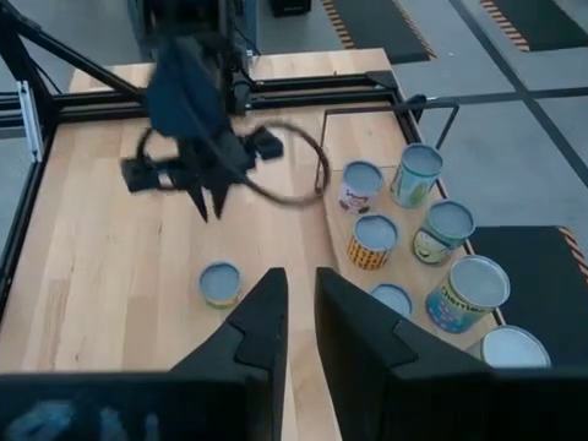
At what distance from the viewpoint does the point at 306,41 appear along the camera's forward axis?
250.8 centimetres

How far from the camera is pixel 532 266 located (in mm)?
1638

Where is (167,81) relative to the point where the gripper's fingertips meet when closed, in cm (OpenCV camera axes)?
(-10.2, -12.8, 19.5)

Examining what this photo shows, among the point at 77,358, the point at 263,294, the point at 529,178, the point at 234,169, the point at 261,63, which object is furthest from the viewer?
the point at 529,178

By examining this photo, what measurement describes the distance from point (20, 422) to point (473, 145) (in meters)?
2.25

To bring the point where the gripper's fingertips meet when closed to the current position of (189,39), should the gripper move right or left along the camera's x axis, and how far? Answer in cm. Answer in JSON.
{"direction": "left", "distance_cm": 8.6}

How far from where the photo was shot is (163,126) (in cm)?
32.5

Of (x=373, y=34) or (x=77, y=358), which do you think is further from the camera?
(x=373, y=34)

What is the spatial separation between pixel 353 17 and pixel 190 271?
2.60m

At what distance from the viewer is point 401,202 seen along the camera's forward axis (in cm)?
66.5

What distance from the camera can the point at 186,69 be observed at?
0.995 ft

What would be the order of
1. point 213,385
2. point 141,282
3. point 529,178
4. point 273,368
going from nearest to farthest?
point 213,385 < point 273,368 < point 141,282 < point 529,178

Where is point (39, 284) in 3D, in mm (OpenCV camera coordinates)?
(-406, 103, 600)

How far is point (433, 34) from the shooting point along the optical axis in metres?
2.63

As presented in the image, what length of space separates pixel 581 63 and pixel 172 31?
2942 mm

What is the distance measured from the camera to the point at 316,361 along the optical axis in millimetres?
561

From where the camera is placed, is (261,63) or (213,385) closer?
(213,385)

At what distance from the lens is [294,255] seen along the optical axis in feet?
2.15

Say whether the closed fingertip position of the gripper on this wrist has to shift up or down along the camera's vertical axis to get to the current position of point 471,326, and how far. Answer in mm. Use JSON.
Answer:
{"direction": "down", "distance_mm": 120}

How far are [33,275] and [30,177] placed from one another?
215 mm

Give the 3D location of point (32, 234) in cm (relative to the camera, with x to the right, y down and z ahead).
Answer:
(-45.3, 2.5, 65.1)

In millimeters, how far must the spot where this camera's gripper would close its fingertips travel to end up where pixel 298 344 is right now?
491

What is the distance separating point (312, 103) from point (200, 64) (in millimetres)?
583

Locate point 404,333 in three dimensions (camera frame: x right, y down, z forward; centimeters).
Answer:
(1.9, 1.9, 6.9)

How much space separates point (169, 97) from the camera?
1.024 feet

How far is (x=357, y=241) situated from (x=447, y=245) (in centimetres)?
12.1
